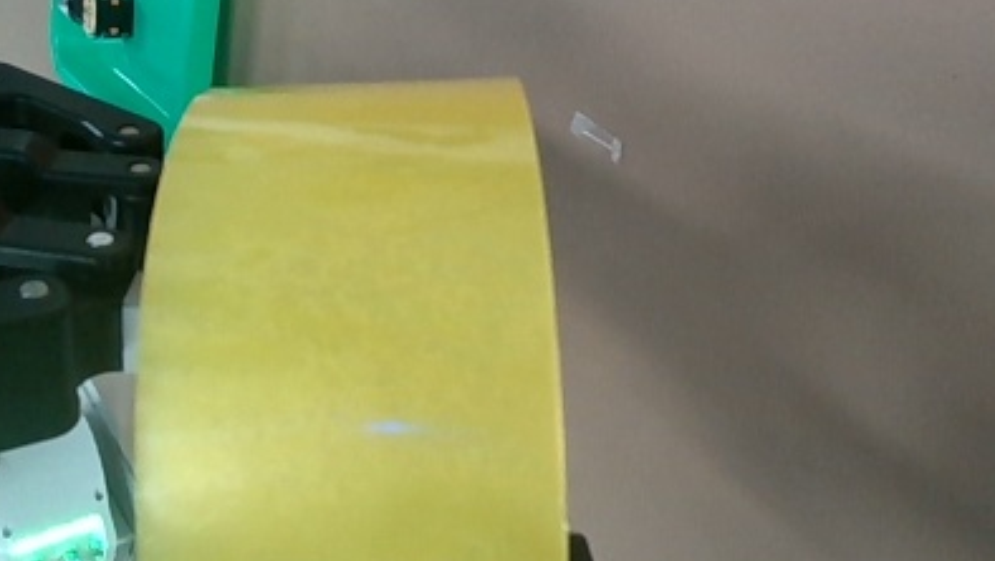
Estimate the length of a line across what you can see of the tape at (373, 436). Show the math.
Real size ~ 5.1 cm
Edges: (136, 446), (560, 429)
Size in the image = sqrt((560 - 136)**2 + (446 - 429)**2) = 424 px
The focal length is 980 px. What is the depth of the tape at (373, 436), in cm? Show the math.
Depth = focal length * real size / size in the image = 980 * 5.1 / 424 = 11.8 cm
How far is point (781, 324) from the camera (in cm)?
32.6
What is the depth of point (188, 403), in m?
0.118
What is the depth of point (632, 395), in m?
0.381
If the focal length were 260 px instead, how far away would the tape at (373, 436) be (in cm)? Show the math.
Depth = focal length * real size / size in the image = 260 * 5.1 / 424 = 3.1 cm
